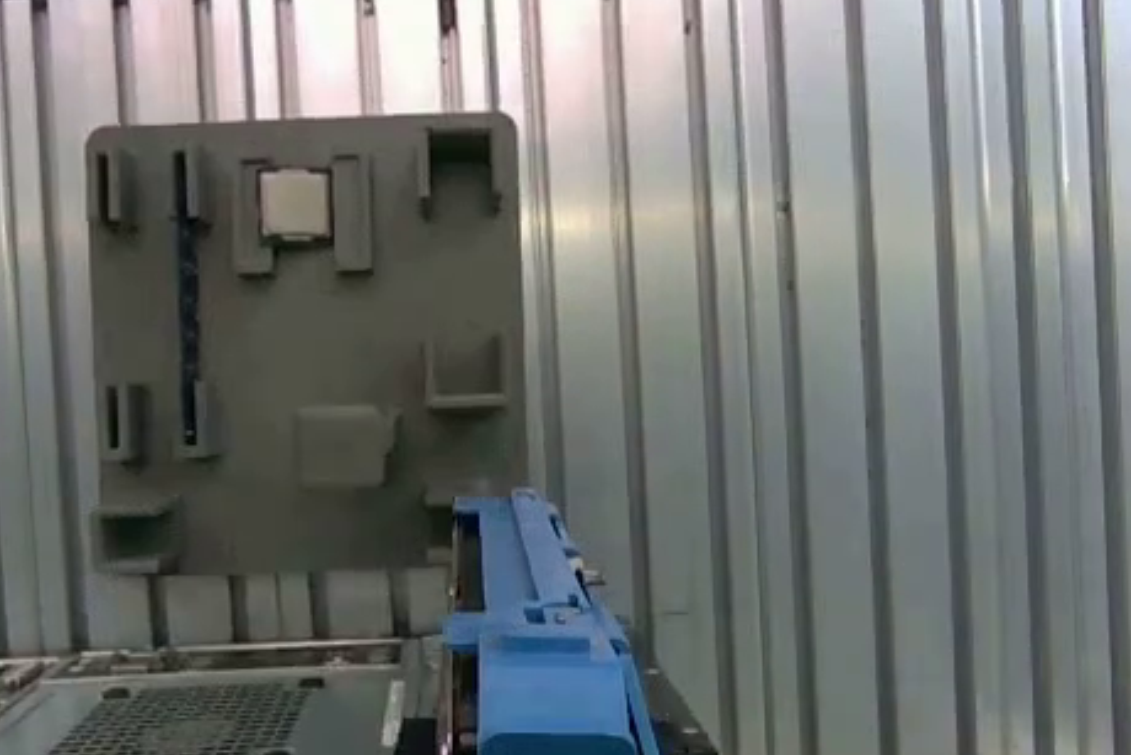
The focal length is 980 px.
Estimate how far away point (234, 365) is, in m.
0.469
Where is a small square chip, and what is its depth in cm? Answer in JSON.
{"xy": [293, 205], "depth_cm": 46.7}
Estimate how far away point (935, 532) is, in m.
0.484
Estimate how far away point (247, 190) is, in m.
0.466
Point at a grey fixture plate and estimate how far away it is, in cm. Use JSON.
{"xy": [303, 340], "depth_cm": 46.8}
